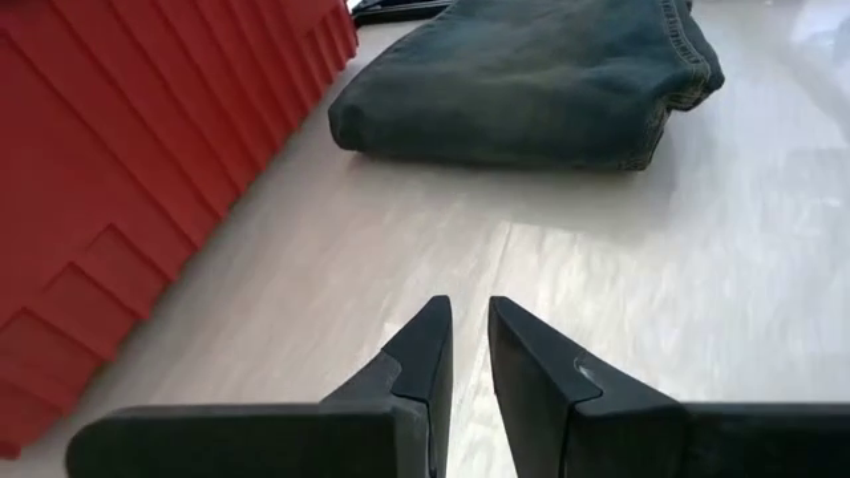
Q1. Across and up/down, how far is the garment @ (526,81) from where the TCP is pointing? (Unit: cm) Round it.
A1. Right 6 centimetres, up 6 centimetres.

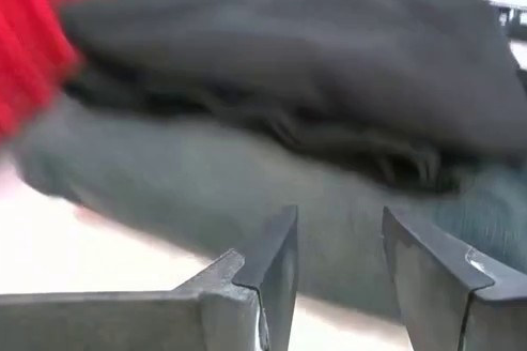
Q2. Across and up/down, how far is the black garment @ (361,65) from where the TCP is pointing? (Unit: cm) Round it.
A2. Right 1 centimetre, up 4 centimetres.

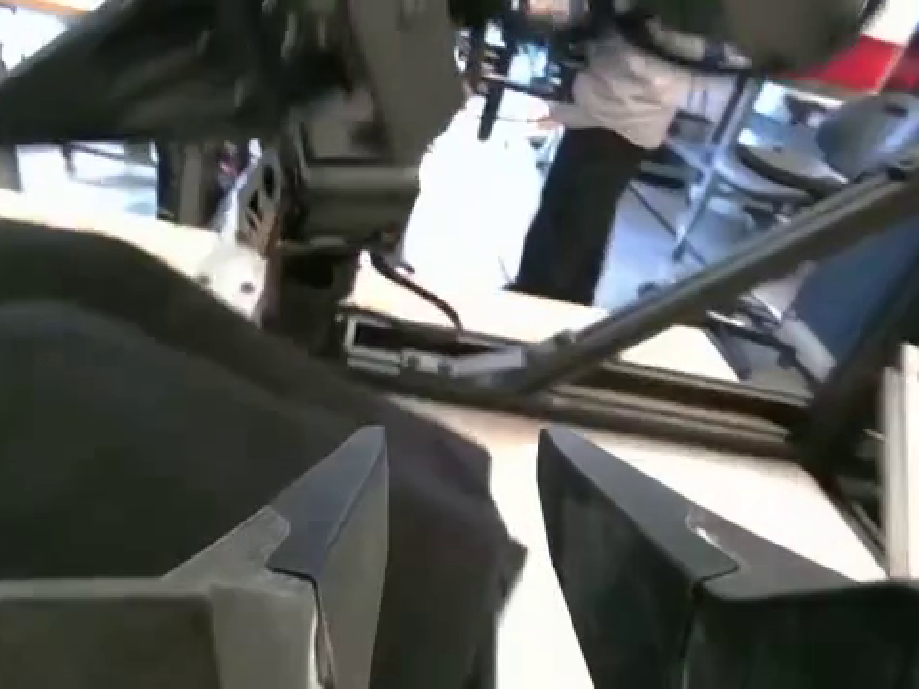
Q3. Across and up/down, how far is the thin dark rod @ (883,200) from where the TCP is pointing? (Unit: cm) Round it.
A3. Right 25 centimetres, up 2 centimetres.

